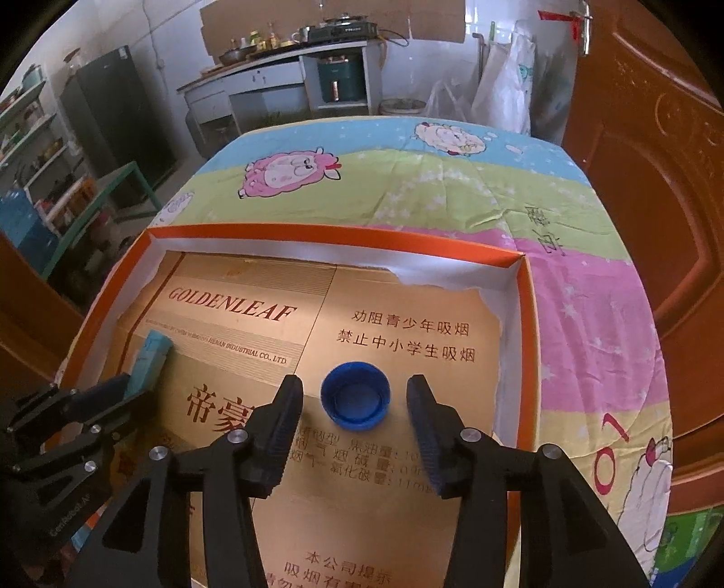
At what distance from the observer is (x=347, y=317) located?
0.513 ft

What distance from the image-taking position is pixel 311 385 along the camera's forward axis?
134mm

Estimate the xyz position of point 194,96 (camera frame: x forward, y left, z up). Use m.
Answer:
(1.133, 1.019, 1.339)

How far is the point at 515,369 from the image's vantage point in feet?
0.384

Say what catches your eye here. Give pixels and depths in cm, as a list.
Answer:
- shallow orange-rimmed box (525, 344): 11.4 cm

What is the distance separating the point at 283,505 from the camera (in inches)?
4.11

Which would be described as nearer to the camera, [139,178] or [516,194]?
[516,194]

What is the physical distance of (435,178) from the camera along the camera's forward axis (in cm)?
23.2

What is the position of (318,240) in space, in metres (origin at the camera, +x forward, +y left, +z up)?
(0.166, 0.023, 0.042)

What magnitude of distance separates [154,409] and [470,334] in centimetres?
19.2

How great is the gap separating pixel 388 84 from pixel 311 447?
1.898m

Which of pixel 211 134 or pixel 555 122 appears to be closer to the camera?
pixel 555 122

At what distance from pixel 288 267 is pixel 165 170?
9.133 feet

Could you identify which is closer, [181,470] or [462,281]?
[181,470]

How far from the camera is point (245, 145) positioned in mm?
352

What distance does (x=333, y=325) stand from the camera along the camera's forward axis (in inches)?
6.06

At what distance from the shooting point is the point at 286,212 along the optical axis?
0.227 meters

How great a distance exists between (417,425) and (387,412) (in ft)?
0.088
